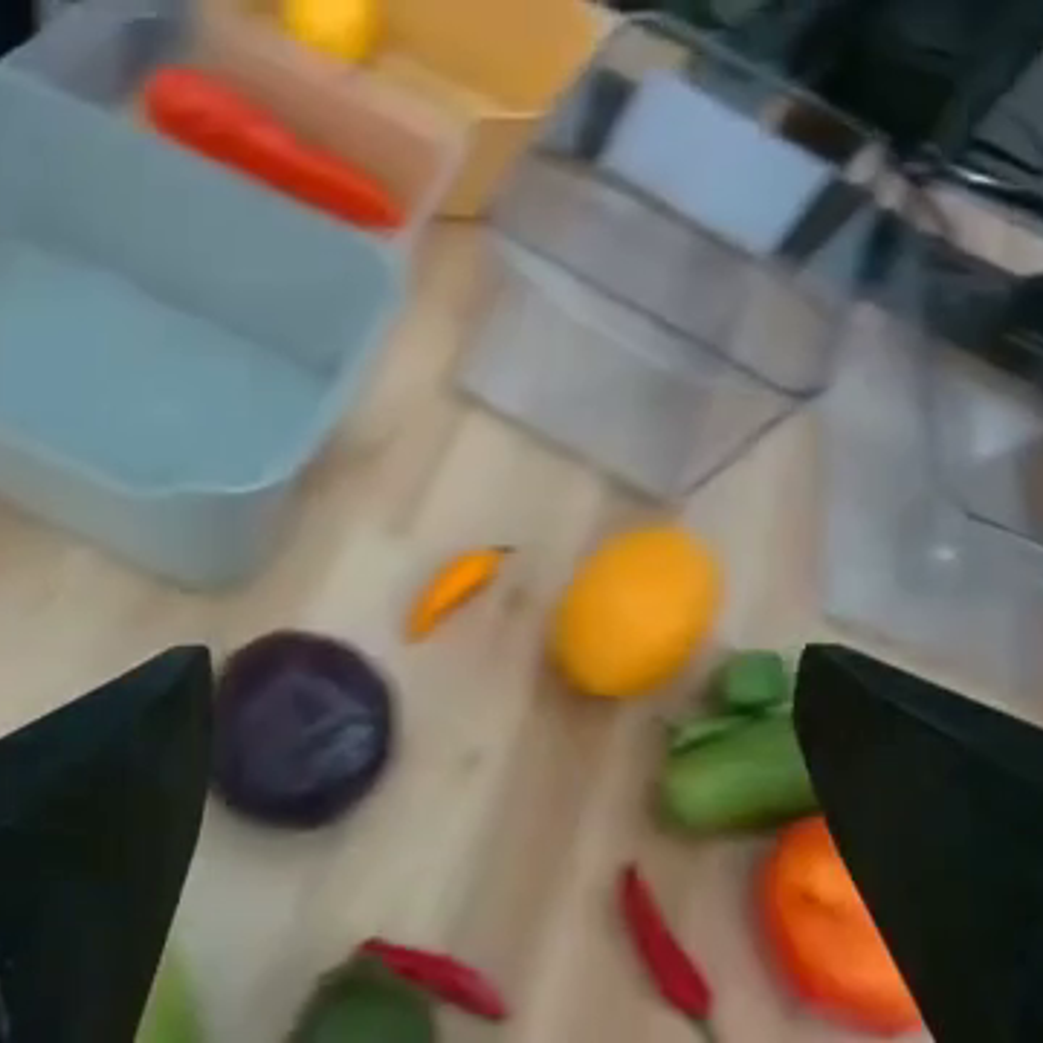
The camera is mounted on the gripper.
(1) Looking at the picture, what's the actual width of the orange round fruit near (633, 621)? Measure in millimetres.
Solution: 53 mm.
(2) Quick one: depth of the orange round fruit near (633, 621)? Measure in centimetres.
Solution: 34.7 cm.
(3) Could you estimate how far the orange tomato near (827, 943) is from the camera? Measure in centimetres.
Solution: 30.4 cm.
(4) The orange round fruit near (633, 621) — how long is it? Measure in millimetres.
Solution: 77 mm.
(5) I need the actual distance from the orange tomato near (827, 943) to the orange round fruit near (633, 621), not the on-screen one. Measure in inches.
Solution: 4.8 in.
